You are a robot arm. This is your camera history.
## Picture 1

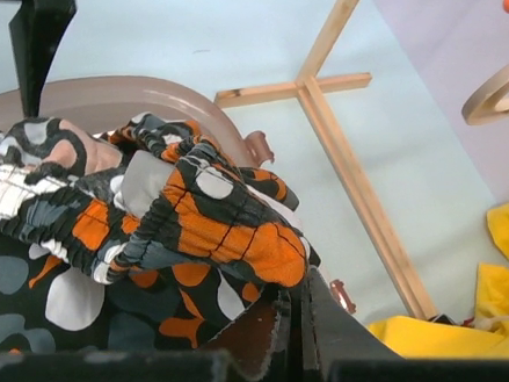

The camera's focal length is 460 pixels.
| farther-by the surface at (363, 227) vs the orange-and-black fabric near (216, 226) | 48.5 centimeters |
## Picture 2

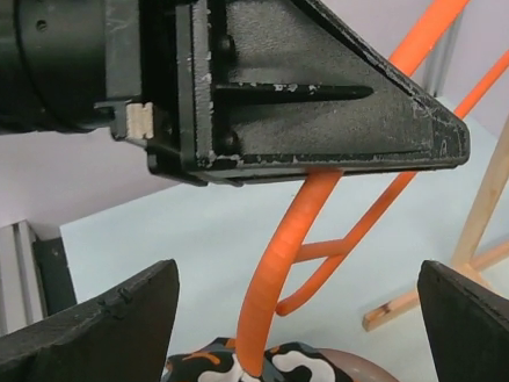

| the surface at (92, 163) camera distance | 67.5 centimeters |
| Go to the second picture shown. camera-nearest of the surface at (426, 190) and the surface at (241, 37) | the surface at (241, 37) |
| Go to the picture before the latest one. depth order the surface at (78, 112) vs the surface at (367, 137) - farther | the surface at (367, 137) |
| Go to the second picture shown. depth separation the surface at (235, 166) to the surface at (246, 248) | 49.1 centimeters |
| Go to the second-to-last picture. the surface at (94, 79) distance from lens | 47.6 centimeters |
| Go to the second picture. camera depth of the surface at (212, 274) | 59.0 centimeters |
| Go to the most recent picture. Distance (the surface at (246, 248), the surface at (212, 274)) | 5.8 centimeters |
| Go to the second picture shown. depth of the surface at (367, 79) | 13.3 centimeters |
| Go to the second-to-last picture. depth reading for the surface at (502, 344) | 43.0 centimeters |
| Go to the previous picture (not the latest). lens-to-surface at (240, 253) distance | 11.9 centimeters |
